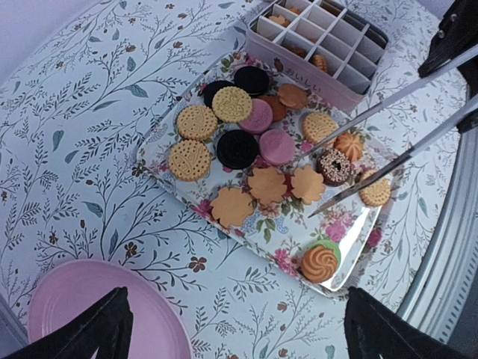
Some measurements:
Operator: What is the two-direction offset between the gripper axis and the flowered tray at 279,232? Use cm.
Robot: Right: 4.6 cm, then down: 8.6 cm
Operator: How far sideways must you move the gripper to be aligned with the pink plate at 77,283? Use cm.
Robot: Left: 17.6 cm
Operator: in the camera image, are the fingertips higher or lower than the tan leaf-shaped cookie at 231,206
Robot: Lower
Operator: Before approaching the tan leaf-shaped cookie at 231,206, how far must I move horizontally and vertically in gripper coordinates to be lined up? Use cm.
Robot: Left: 0.6 cm, then down: 5.4 cm
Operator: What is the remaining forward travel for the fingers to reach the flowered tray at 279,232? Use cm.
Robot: 15.9 cm
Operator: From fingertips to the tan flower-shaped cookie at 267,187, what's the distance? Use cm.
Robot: 18.5 cm
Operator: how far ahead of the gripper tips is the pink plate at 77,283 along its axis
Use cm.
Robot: 9.0 cm
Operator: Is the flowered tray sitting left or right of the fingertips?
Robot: Right
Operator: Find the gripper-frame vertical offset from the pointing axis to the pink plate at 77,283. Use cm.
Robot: Down: 11.6 cm
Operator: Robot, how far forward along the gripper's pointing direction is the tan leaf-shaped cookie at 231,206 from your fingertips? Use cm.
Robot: 16.2 cm
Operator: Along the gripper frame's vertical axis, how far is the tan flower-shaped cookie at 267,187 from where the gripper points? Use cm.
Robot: Down: 4.0 cm
